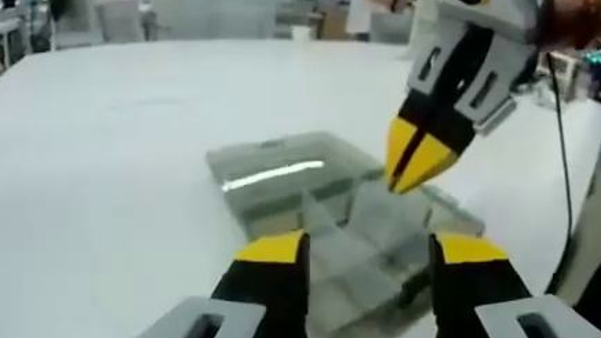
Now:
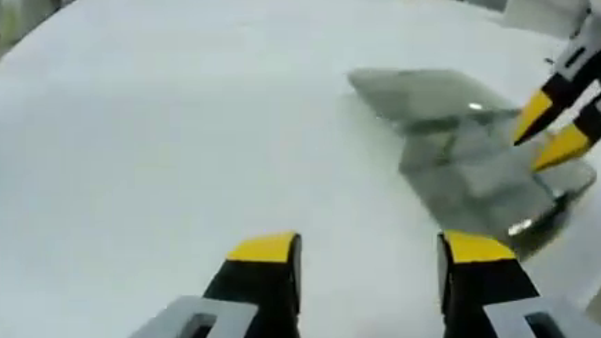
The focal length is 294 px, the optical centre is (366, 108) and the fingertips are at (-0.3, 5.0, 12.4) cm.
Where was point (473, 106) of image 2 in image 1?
[364, 164]
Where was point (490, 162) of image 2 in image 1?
[386, 215]
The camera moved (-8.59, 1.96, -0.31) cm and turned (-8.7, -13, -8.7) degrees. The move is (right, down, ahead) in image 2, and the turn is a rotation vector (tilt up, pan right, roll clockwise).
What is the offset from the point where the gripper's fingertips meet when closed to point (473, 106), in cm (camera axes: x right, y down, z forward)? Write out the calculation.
Same point in image 1: (364, 164)
Lens distortion: too large to triangulate
Estimated depth ~ 33.5 cm
Right of the camera ~ 12.8 cm
Down from the camera ~ -0.2 cm
From the fingertips = (right, down, depth) - fingertips = (12.8, -0.2, 33.5) - (-0.3, 5.0, 12.4) = (13.1, -5.2, 21.1) cm
Would the fingertips close on that exact spot? no
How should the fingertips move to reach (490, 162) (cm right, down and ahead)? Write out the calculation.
Same point in image 1: (386, 215)
Lens distortion: too large to triangulate
Estimated depth ~ 27.9 cm
Right of the camera ~ 12.7 cm
Down from the camera ~ 5.5 cm
From the fingertips = (right, down, depth) - fingertips = (12.7, 5.5, 27.9) - (-0.3, 5.0, 12.4) = (13.0, 0.5, 15.5) cm
Would the fingertips close on that exact spot? no
